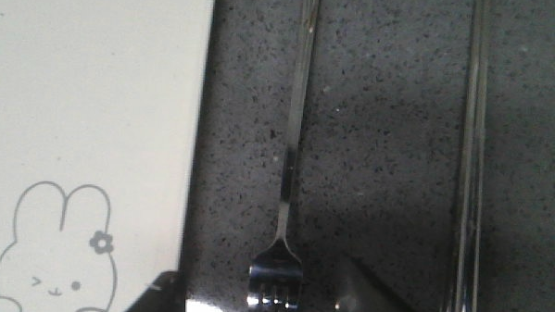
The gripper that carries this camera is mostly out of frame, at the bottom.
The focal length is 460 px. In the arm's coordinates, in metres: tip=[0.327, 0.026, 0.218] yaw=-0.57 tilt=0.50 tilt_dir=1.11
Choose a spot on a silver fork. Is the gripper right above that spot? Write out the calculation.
Silver fork: at (288, 179)
Spot straight below the gripper: (278, 273)
Offset right in the image ≈ 0.006 m
Offset up in the image ≈ 0.046 m
Image right, in the arm's axes = (cos(yaw), sin(yaw)) = (cos(-0.57), sin(-0.57)) = (0.842, -0.540)
Image up, in the arm's axes = (-sin(yaw), cos(yaw)) = (0.540, 0.842)
Move = offset right · image right + offset up · image up = 0.006 · (0.842, -0.540) + 0.046 · (0.540, 0.842) = (0.030, 0.035) m
Target = tip + move = (0.327, 0.026) + (0.030, 0.035) = (0.357, 0.061) m
Length of the move = √(0.030² + 0.035²) = 0.046 m
Lined up (within 0.02 m)? 0.046 ≥ 0.02, so no
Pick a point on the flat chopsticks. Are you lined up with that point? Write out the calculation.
Flat chopsticks: at (471, 160)
Spot straight below the gripper: (278, 273)
Offset right in the image ≈ 0.094 m
Offset up in the image ≈ 0.052 m
Image right, in the arm's axes = (cos(yaw), sin(yaw)) = (cos(-0.57), sin(-0.57)) = (0.842, -0.540)
Image up, in the arm's axes = (-sin(yaw), cos(yaw)) = (0.540, 0.842)
Move = offset right · image right + offset up · image up = 0.094 · (0.842, -0.540) + 0.052 · (0.540, 0.842) = (0.107, -0.007) m
Target = tip + move = (0.327, 0.026) + (0.107, -0.007) = (0.434, 0.019) m
Length of the move = √(0.107² + (-0.007)²) = 0.107 m
Lined up (within 0.02 m)? 0.107 ≥ 0.02, so no
